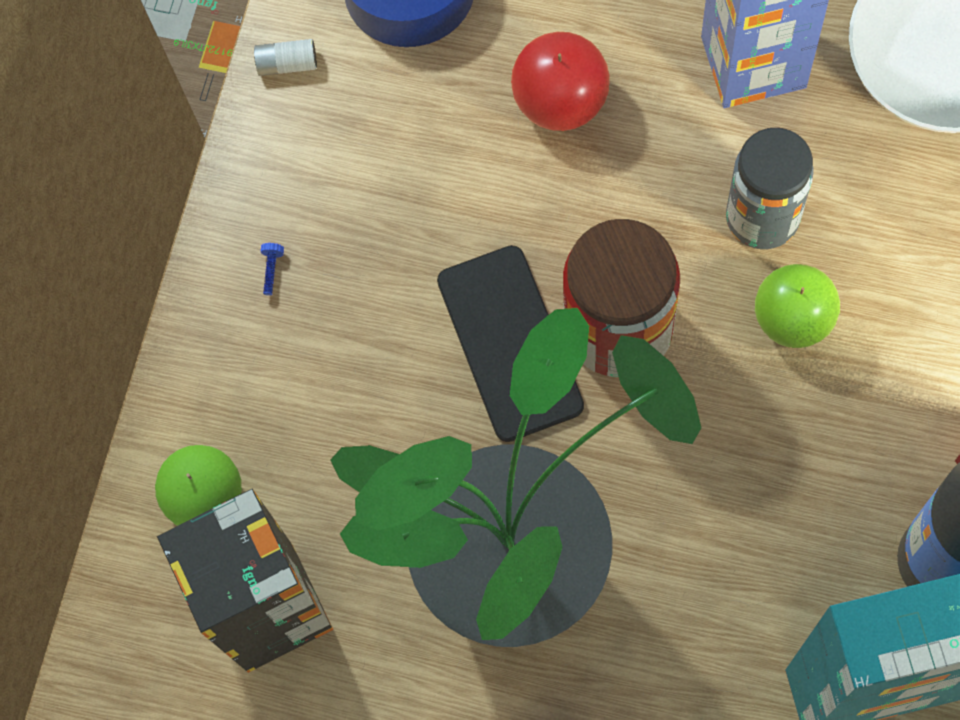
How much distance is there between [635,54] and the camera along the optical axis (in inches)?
62.99

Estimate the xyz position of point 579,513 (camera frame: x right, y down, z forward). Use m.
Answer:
(0.071, 0.110, 1.347)

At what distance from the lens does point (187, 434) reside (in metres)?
1.52

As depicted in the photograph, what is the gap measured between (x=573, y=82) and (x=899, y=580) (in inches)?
18.51

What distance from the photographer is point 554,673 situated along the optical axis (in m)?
1.45

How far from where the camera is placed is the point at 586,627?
4.774ft

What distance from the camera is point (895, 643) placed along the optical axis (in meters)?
1.16

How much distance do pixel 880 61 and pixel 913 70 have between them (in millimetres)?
29

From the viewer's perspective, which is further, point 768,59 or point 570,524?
point 768,59

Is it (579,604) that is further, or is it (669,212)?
(669,212)

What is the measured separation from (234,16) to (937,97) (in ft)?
3.98

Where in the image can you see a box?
[244,582]

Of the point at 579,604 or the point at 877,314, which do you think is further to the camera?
the point at 877,314

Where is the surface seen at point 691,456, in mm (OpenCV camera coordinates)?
(168, 76, 1492)

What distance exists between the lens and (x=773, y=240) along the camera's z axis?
4.975 feet

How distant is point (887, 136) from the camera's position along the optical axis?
1565mm

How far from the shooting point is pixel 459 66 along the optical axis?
160.5cm

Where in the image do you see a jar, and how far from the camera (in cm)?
[622, 288], 139.2 cm

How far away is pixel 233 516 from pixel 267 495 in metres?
0.20
